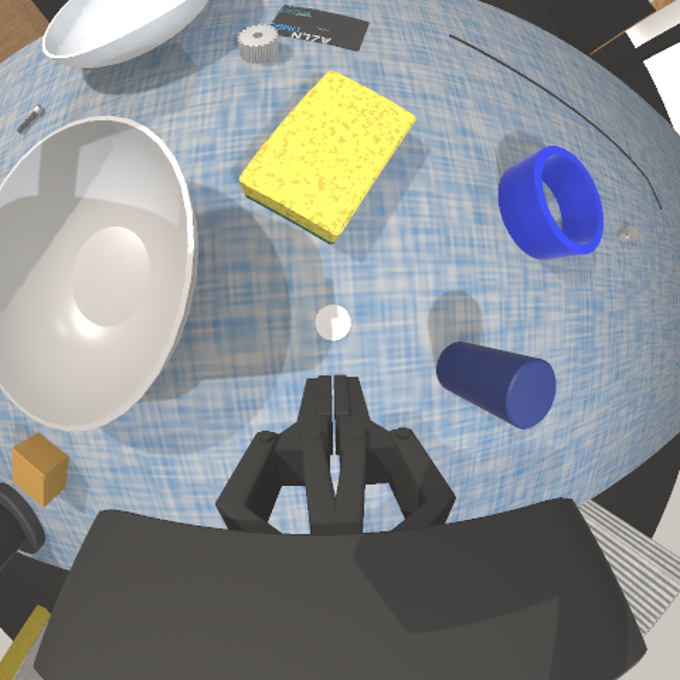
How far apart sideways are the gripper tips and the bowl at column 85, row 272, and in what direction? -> Something like 18.4 centimeters left.
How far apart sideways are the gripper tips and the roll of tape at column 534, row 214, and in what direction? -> Something like 15.1 centimeters right.
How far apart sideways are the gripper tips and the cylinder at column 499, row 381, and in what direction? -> Something like 8.9 centimeters right.
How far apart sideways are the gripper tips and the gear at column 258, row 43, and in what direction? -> Something like 5.6 centimeters left.
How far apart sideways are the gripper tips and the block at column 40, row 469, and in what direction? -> Something like 23.3 centimeters left.
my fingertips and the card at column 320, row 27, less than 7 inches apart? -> No
